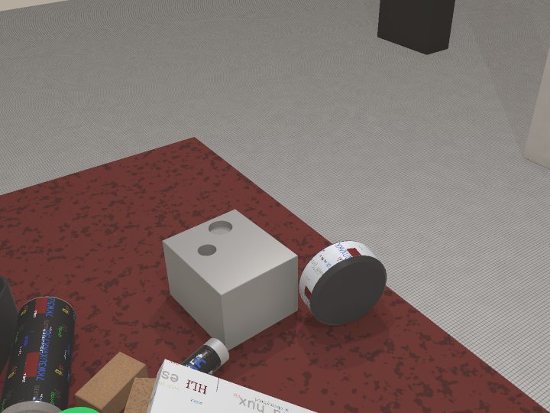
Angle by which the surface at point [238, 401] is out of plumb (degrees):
64°
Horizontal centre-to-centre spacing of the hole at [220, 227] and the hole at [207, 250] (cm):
4 cm
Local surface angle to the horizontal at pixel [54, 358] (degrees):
43°
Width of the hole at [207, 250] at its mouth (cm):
2 cm
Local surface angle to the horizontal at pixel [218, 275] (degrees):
0°
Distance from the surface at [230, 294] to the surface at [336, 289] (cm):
10 cm
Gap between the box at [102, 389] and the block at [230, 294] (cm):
8 cm
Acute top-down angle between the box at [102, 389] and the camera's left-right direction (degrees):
60°
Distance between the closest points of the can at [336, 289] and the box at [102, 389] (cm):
16 cm
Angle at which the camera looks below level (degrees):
33°
